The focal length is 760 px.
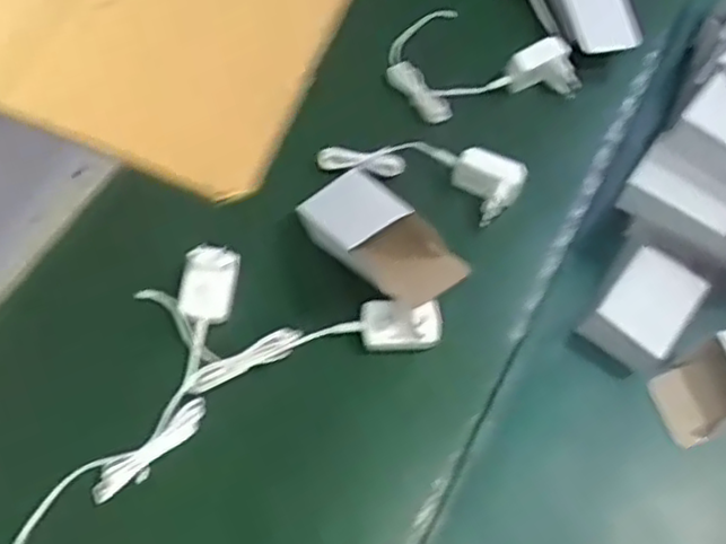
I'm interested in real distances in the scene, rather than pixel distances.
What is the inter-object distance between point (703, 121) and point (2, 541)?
611 mm

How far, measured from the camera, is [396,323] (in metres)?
0.618

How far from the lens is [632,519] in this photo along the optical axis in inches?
24.27

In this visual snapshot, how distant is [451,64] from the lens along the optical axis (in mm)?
899

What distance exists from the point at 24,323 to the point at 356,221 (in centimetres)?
26.9

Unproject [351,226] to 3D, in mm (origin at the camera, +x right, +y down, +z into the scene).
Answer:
(-9, -38, 629)

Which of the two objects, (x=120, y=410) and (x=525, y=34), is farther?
(x=525, y=34)

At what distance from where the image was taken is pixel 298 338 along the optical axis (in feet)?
2.016

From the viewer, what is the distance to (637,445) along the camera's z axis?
62.9 cm

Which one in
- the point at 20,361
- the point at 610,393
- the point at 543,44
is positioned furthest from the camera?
the point at 543,44

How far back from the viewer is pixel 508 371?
25.03 inches

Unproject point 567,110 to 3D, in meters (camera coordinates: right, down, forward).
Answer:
(0.215, -0.170, 0.795)

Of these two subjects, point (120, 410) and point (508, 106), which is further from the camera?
point (508, 106)

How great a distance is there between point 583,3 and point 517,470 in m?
0.482

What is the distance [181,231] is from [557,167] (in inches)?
16.45

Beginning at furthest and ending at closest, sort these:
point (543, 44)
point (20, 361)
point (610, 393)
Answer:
point (543, 44) > point (610, 393) > point (20, 361)

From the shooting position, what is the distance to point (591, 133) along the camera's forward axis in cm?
80.7

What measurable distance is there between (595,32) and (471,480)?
0.488 metres

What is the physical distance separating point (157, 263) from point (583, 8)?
0.505 m

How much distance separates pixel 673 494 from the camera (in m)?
0.626

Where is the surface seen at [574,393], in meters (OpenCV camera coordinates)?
(0.176, 0.101, 0.633)

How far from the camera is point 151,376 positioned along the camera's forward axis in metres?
0.609
